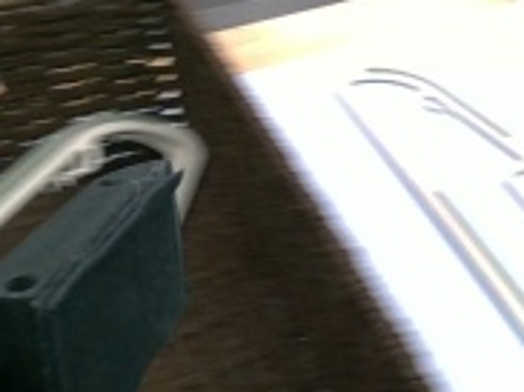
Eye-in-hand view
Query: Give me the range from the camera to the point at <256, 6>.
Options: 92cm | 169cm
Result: 169cm
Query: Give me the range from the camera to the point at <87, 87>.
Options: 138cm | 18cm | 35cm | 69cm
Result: 35cm
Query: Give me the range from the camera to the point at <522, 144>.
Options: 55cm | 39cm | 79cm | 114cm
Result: 39cm
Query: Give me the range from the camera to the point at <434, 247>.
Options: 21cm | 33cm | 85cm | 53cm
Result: 33cm
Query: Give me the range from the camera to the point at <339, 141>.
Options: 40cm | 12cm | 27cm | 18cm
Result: 40cm
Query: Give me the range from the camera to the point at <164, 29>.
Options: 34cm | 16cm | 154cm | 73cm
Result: 34cm
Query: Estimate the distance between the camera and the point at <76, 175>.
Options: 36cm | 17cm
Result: 36cm
